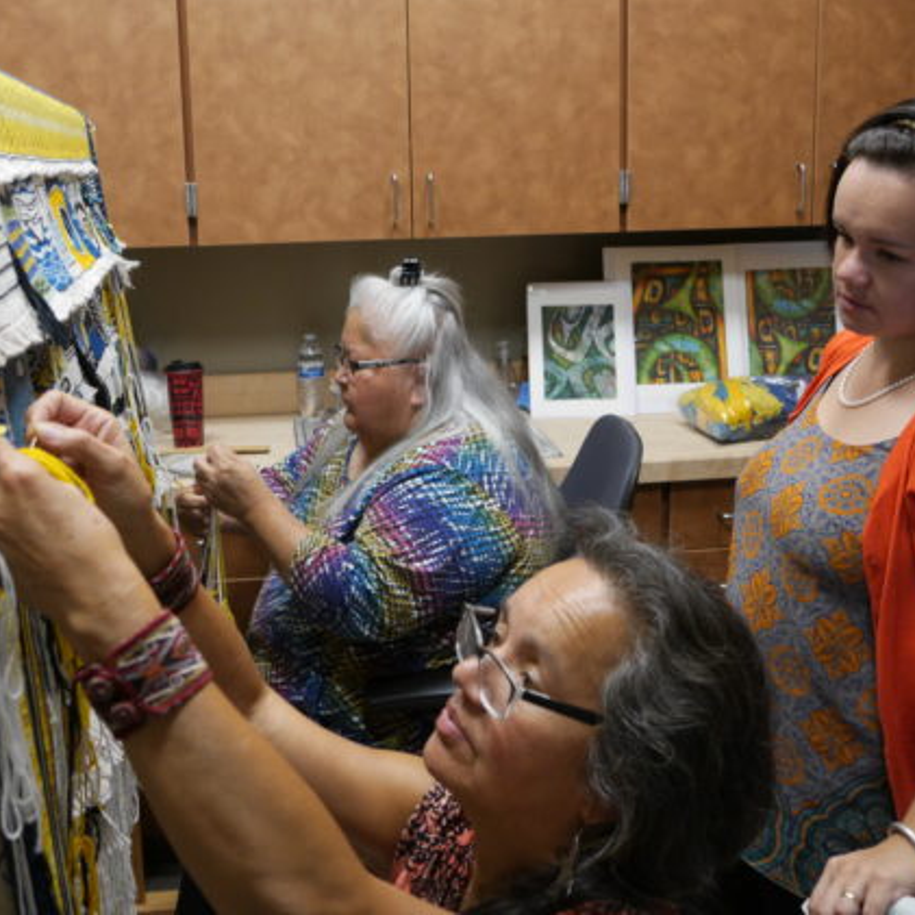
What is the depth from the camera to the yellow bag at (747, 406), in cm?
241.5
